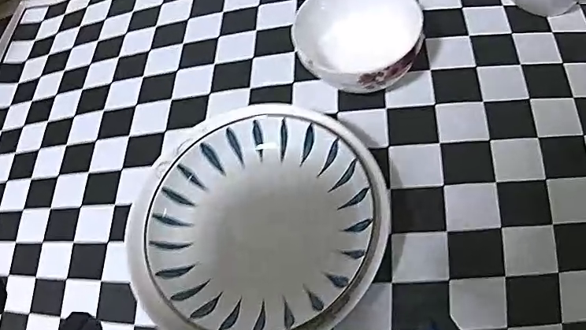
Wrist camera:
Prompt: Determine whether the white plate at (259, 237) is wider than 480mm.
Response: No.

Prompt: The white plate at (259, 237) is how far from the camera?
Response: 37.0cm.

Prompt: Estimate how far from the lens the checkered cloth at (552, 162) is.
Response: 33.6cm.

